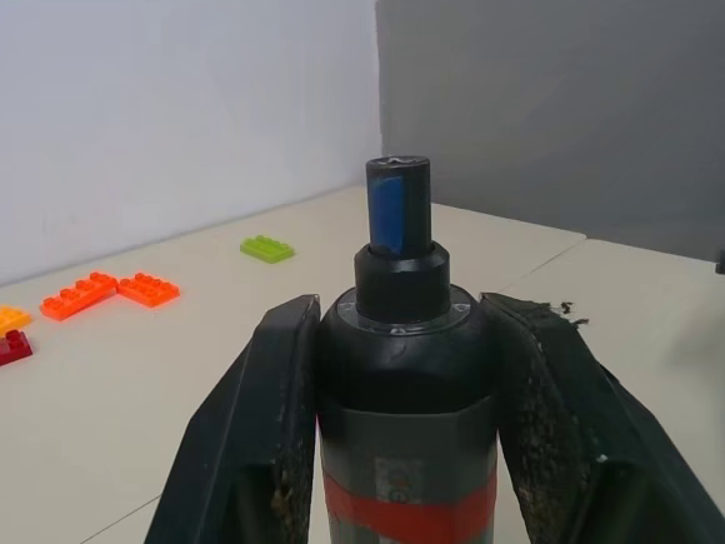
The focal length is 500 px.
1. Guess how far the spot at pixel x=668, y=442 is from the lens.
Roughly 6.2 cm.
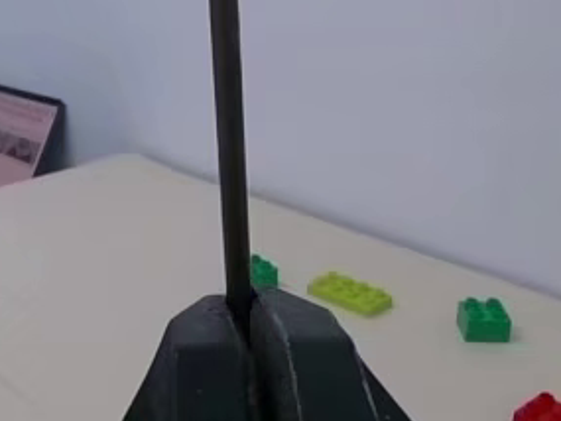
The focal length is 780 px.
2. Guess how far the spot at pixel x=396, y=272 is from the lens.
Roughly 70.5 cm.
